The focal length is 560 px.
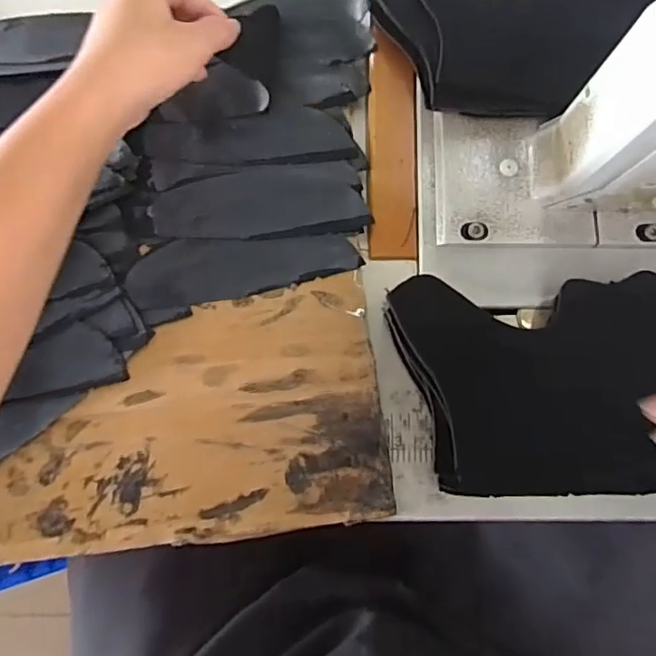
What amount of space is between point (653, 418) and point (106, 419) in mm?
281

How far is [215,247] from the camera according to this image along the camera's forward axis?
360mm

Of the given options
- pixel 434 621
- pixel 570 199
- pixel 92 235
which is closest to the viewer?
pixel 570 199

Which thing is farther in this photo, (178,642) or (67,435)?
(178,642)

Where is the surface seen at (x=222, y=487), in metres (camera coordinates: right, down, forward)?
(-0.054, 0.082, 0.330)

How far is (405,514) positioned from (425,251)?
152 mm

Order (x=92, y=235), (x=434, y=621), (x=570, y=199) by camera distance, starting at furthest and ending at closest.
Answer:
(x=434, y=621) > (x=92, y=235) > (x=570, y=199)

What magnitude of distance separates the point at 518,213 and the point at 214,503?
0.795 feet

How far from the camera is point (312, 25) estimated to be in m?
0.378

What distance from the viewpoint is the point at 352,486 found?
32.6cm

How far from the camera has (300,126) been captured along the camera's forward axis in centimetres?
37.6

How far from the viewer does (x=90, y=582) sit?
50.3cm

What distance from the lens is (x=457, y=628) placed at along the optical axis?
44.8 cm

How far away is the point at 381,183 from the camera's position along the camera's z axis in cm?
36.4

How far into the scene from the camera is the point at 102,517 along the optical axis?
334 mm

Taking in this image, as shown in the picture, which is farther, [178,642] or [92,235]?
[178,642]

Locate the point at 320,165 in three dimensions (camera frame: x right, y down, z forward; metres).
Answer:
(-0.005, -0.109, 0.363)

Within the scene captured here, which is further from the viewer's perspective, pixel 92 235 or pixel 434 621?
pixel 434 621

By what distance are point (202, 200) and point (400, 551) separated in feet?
1.067

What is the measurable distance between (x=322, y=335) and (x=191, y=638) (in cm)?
27.8

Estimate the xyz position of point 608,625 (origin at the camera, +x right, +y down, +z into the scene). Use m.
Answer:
(0.213, 0.220, 0.447)

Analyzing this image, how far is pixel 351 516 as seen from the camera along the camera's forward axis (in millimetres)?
324

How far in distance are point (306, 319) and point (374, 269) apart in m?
0.053
